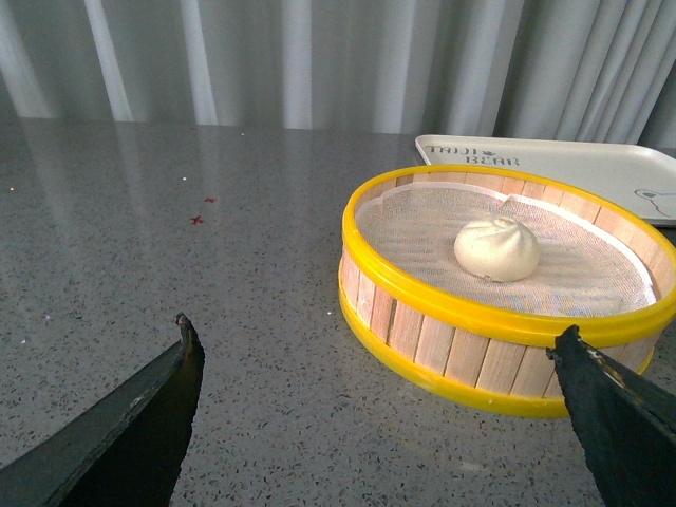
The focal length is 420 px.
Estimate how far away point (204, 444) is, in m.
0.213
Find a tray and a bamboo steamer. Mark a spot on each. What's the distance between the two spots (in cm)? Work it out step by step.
Tray: at (635, 176), depth ≈ 60.8 cm
Bamboo steamer: at (472, 353), depth ≈ 22.2 cm
Gap in the image plane ≈ 40.0 cm
Depth gap = 60.8 - 22.2 = 38.6 cm
Straight-line distance = sqrt(gap in the image plane^2 + depth gap^2) = sqrt(40.0^2 + 38.6^2) = 55.6 cm
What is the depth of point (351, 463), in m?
0.208
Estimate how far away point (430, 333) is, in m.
0.230
